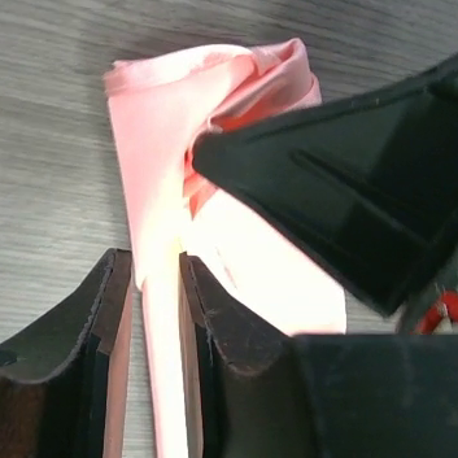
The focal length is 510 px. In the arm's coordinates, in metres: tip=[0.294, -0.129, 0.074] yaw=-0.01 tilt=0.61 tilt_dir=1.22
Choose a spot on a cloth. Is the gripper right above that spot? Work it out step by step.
Cloth: pixel (177, 96)
Where the gripper would land: (126, 215)
Gap right in the image ≈ 0.018 m
Gap up in the image ≈ 0.044 m
Image right, in the arm's axes = (cos(yaw), sin(yaw)) = (cos(-0.01), sin(-0.01)) = (1.000, -0.010)
Image up, in the arm's axes = (-sin(yaw), cos(yaw)) = (0.010, 1.000)
Move = gap right · image right + gap up · image up = 0.018 · (1.000, -0.010) + 0.044 · (0.010, 1.000) = (0.018, 0.044) m
Goal = tip + move = (0.294, -0.129) + (0.018, 0.044) = (0.312, -0.085) m
Length of the move = √(0.018² + 0.044²) = 0.048 m
Lined up (within 0.02 m)? 0.048 ≥ 0.02, so no
